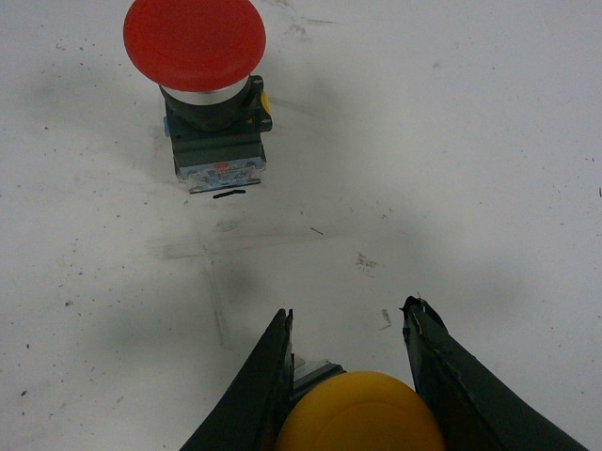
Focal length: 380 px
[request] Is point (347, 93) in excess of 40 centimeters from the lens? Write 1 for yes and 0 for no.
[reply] 0
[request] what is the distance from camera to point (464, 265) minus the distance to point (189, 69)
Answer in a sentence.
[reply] Point (464, 265) is farther from the camera than point (189, 69) by 7.0 centimeters.
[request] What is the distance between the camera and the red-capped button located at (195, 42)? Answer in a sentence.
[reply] Relative to the camera, the red-capped button located at (195, 42) sits at a depth of 10.2 centimeters.
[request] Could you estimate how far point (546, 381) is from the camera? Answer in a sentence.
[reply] From where the picture was taken, point (546, 381) is about 15.8 centimeters away.
